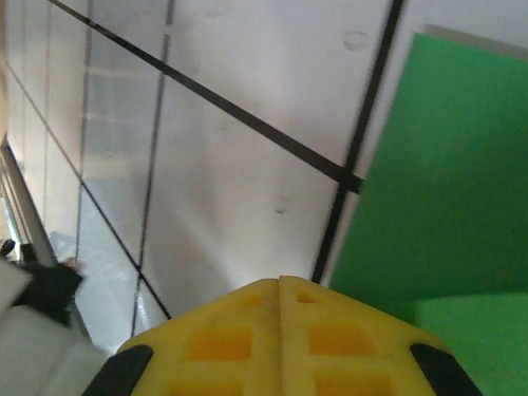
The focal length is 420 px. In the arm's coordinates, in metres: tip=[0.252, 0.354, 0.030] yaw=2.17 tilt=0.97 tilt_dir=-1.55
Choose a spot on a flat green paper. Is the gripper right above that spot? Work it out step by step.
Flat green paper: pixel (492, 194)
Spot straight below the gripper: (327, 285)
Offset right in the image ~ 0.040 m
Offset up in the image ~ 0.025 m
Image right, in the arm's axes = (cos(yaw), sin(yaw)) = (cos(2.17), sin(2.17)) = (-0.564, 0.826)
Image up, in the arm's axes = (-sin(yaw), cos(yaw)) = (-0.826, -0.564)
Move = offset right * image right + offset up * image up = 0.040 * (-0.564, 0.826) + 0.025 * (-0.826, -0.564) = (-0.043, 0.019) m
Goal = tip + move = (0.252, 0.354) + (-0.043, 0.019) = (0.209, 0.373) m
Distance to move = sqrt((-0.043)**2 + 0.019**2) = 0.047 m
Lined up (within 0.02 m)? 0.047 >= 0.02, so no
